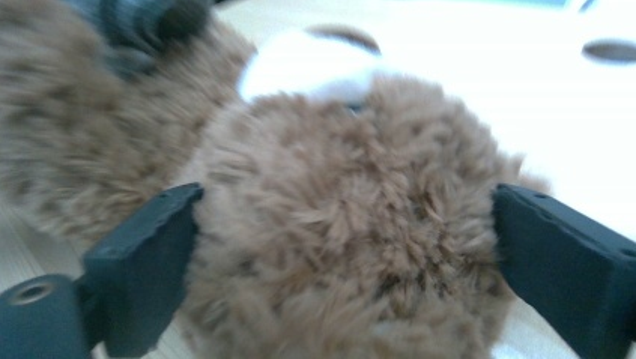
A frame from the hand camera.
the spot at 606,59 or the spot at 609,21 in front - The spot at 606,59.
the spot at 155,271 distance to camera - 2.7 in.
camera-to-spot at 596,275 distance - 2.4 in.
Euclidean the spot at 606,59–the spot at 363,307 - 13.0 in.
